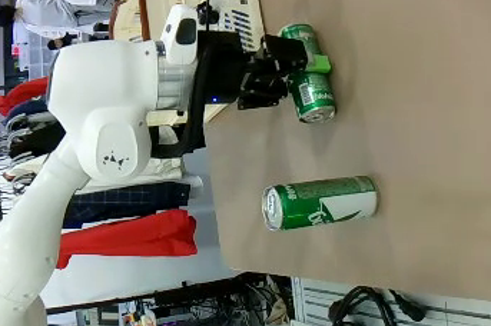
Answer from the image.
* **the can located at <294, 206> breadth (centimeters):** 4.9
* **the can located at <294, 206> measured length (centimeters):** 14.0
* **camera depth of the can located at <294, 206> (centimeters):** 56.1
